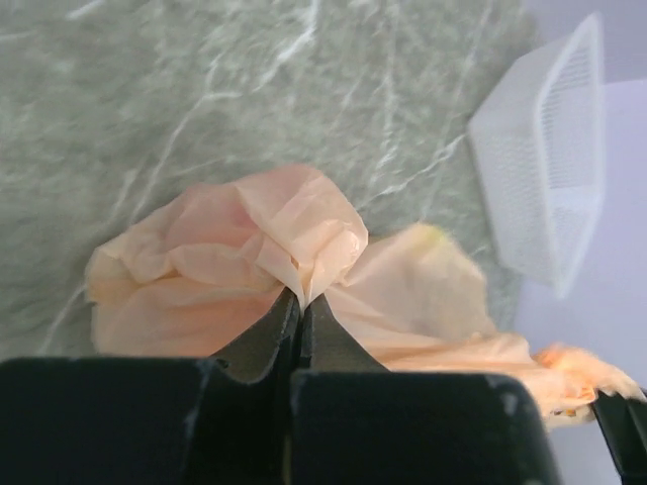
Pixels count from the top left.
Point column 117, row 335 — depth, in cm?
around 21.4 centimetres
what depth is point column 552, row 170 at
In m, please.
around 0.707 metres
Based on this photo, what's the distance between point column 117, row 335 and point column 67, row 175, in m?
around 0.093 metres
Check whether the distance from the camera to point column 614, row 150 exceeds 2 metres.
nope
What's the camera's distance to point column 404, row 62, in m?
around 0.417 metres
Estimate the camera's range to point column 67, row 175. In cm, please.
around 21.8 centimetres
